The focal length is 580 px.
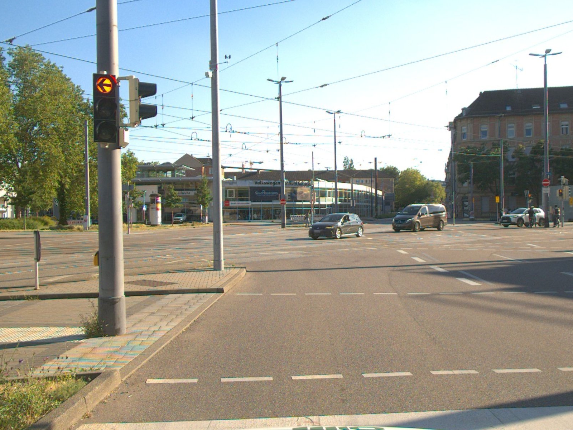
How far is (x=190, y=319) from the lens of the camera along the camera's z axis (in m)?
8.50

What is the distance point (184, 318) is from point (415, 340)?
11.3ft

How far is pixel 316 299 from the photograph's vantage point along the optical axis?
35.3 feet

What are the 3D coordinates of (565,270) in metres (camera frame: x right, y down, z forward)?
(7.98, 1.51, 16.29)

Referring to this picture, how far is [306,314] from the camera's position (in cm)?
897

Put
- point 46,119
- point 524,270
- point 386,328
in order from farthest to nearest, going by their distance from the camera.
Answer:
point 46,119 → point 524,270 → point 386,328

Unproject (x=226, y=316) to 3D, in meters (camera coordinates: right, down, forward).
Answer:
(-0.91, 1.47, 8.86)

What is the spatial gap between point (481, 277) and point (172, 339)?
387 inches

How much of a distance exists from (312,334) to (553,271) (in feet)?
36.0

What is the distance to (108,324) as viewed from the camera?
24.2ft

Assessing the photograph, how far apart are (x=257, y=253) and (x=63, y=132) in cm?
5326

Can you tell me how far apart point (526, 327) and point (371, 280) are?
20.0 feet

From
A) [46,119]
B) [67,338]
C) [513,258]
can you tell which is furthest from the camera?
[46,119]

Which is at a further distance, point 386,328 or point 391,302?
point 391,302

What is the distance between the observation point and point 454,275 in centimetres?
1512

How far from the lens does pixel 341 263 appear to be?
18054 millimetres

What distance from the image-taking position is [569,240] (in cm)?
2963

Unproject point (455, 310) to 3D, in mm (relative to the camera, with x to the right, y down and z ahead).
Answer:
(2785, 1505, 9435)

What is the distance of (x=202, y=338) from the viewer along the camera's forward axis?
7401mm

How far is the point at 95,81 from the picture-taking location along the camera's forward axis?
699cm

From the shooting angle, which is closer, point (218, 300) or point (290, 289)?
point (218, 300)

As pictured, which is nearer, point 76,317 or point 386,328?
point 386,328

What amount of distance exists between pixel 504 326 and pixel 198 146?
27621mm
